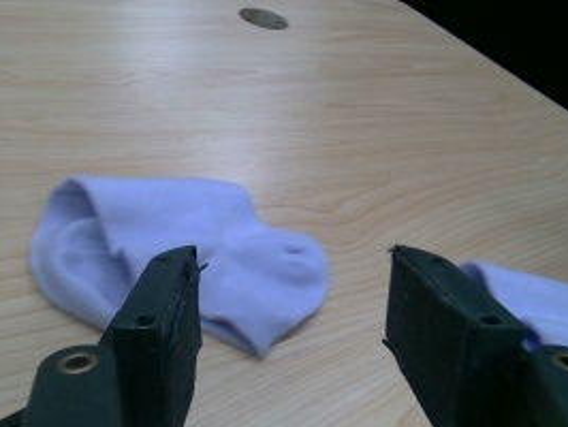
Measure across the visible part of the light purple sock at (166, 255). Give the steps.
Physical size: about 13.3 cm
Edges: (36, 232), (328, 284)
Size in the image = sqrt((328 - 36)^2 + (284 - 232)^2) = 297 px
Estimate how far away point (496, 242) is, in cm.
27.6
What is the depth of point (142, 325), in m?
0.074
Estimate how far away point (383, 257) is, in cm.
24.5
